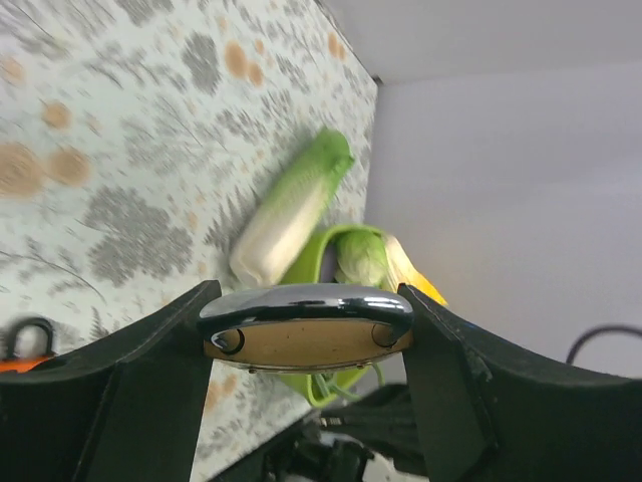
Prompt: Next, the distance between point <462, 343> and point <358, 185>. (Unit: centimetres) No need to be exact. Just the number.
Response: 80

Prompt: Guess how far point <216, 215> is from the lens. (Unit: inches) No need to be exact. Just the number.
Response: 18

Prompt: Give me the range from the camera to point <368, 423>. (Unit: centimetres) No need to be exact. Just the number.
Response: 23

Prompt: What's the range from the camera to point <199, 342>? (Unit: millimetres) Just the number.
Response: 111

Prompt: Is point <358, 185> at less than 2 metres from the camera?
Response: yep

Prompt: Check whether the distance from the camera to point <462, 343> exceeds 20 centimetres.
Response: nope

